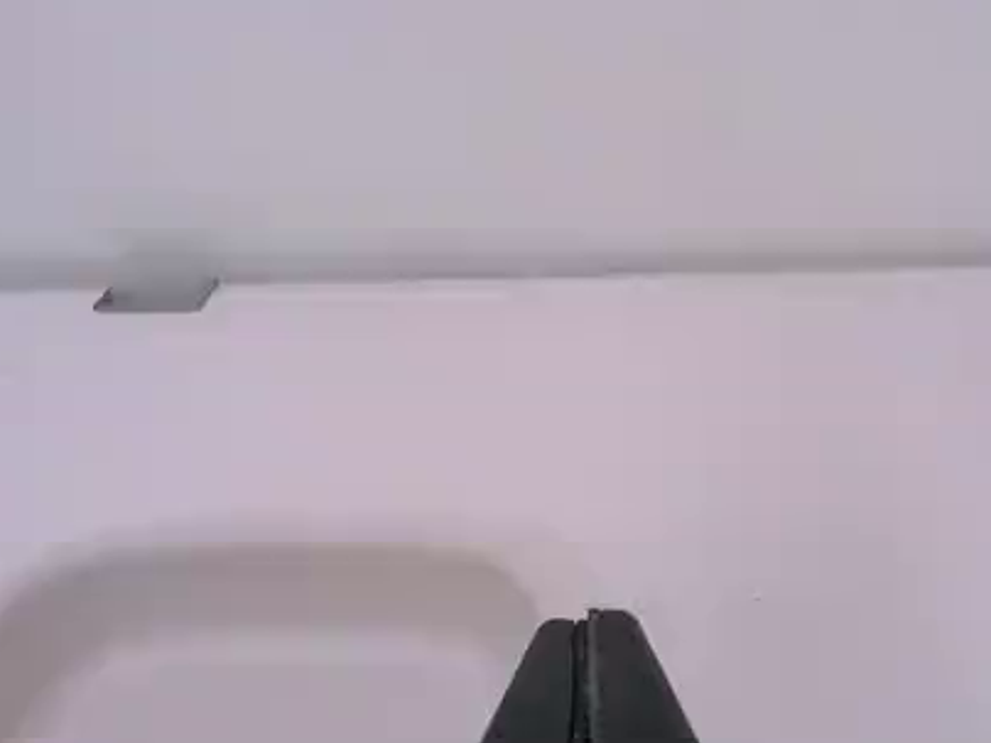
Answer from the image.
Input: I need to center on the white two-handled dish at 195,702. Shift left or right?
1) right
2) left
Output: 2) left
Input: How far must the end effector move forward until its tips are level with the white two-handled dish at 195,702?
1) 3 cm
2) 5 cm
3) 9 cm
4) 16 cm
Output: 4) 16 cm
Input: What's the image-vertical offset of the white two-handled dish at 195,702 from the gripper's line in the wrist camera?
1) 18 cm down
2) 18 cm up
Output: 1) 18 cm down
